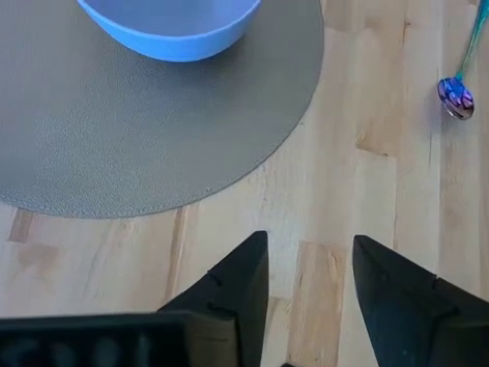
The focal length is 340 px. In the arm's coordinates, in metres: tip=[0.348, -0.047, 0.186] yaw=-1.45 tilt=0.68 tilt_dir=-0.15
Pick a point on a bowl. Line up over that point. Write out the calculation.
Bowl: at (206, 19)
Where the gripper would land: (252, 275)
Error right in the image ~ -0.051 m
Error up in the image ~ 0.220 m
Image right, in the arm's axes = (cos(yaw), sin(yaw)) = (cos(-1.45), sin(-1.45)) = (0.121, -0.993)
Image up, in the arm's axes = (-sin(yaw), cos(yaw)) = (0.993, 0.121)
Move = error right * image right + error up * image up = -0.051 * (0.121, -0.993) + 0.220 * (0.993, 0.121) = (0.212, 0.077) m
Target = tip + move = (0.348, -0.047) + (0.212, 0.077) = (0.560, 0.030) m
Distance to move = sqrt(0.212**2 + 0.077**2) = 0.226 m
Already lined up (within 0.02 m)? 0.226 >= 0.02, so no
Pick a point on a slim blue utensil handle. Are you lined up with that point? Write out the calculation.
Slim blue utensil handle: at (483, 19)
Where the gripper would land: (252, 275)
Error right in the image ~ 0.253 m
Error up in the image ~ 0.285 m
Image right, in the arm's axes = (cos(yaw), sin(yaw)) = (cos(-1.45), sin(-1.45)) = (0.121, -0.993)
Image up, in the arm's axes = (-sin(yaw), cos(yaw)) = (0.993, 0.121)
Move = error right * image right + error up * image up = 0.253 * (0.121, -0.993) + 0.285 * (0.993, 0.121) = (0.314, -0.217) m
Target = tip + move = (0.348, -0.047) + (0.314, -0.217) = (0.662, -0.264) m
Distance to move = sqrt(0.314**2 + (-0.217)**2) = 0.382 m
Lined up (within 0.02 m)? 0.382 >= 0.02, so no
